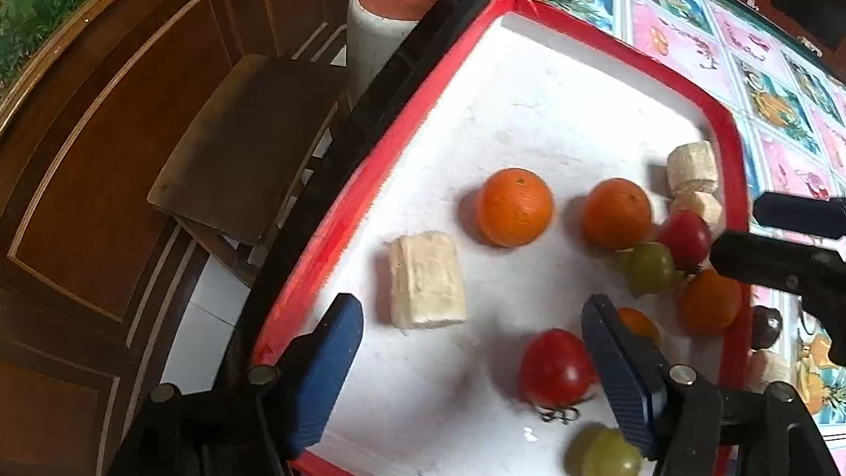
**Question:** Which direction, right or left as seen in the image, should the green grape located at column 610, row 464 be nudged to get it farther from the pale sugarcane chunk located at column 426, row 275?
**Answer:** Right

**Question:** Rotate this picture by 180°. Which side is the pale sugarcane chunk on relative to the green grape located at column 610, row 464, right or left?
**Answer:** Right

